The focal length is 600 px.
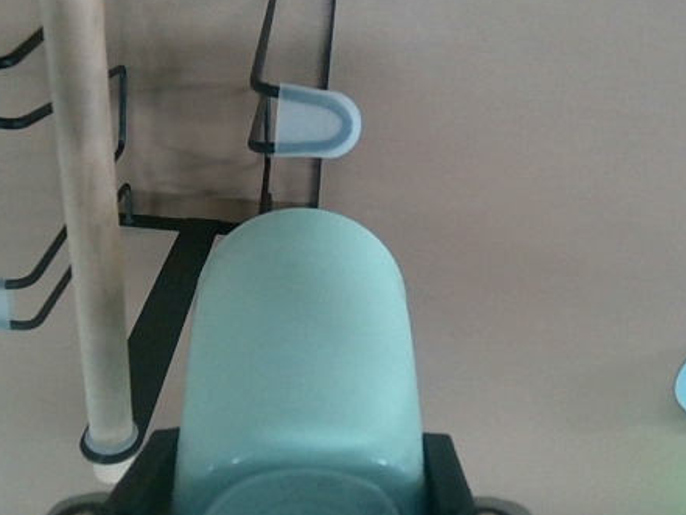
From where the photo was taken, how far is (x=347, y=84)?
31.3 centimetres

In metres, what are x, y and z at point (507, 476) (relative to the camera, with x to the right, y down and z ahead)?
(0.126, 0.168, 0.463)

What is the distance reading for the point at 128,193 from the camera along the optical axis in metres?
0.339

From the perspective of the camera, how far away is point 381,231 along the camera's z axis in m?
0.356

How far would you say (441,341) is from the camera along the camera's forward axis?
1.304 feet

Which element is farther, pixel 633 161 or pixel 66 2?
pixel 633 161

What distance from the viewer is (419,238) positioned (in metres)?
0.359

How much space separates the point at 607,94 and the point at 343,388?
262mm

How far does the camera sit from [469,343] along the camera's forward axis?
0.398m

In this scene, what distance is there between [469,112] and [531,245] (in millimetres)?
93

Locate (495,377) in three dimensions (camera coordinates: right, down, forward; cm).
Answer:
(10.4, 8.2, 41.3)

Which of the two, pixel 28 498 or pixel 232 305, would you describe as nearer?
pixel 232 305

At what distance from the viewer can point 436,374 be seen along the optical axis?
1.349 feet

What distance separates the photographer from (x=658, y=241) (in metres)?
0.364

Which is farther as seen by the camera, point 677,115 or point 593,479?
point 593,479

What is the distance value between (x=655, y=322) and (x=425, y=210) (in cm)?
17.9

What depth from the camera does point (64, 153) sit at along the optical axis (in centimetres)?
14.3

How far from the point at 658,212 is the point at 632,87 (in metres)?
0.081

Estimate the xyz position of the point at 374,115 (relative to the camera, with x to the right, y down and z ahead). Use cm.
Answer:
(1.7, -7.6, 32.2)

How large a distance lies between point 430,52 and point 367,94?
3.8 centimetres

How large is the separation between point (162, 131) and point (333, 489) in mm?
251

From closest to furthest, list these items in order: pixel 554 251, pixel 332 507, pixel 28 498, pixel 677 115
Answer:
pixel 332 507
pixel 677 115
pixel 554 251
pixel 28 498

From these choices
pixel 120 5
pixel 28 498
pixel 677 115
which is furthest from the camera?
pixel 28 498
